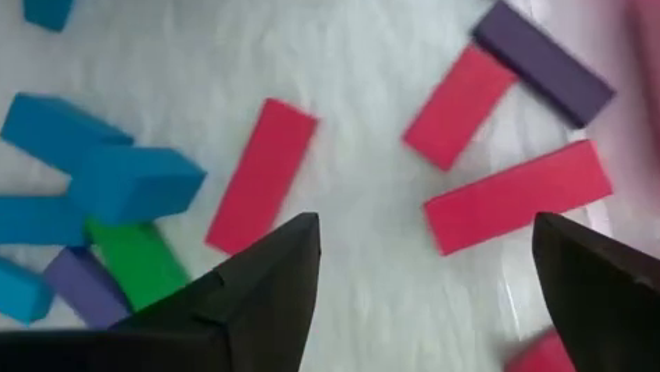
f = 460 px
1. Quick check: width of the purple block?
2.5 cm.
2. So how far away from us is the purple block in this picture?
22.5 cm.
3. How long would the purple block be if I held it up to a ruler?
7.3 cm.
